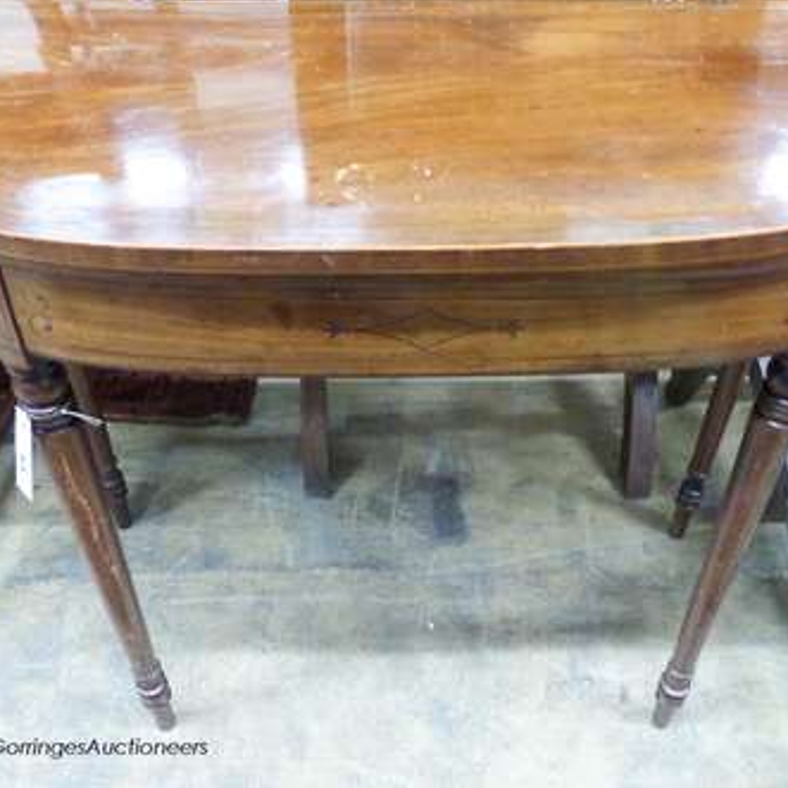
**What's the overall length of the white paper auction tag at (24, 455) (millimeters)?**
Approximately 86 millimeters.

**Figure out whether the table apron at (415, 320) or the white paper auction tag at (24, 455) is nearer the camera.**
The table apron.

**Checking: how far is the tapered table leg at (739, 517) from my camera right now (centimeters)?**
Approximately 119.3 centimeters.

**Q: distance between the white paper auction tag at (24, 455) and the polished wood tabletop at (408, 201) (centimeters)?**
Approximately 48.1 centimeters.

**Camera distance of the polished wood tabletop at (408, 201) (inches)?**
Approximately 37.4 inches.

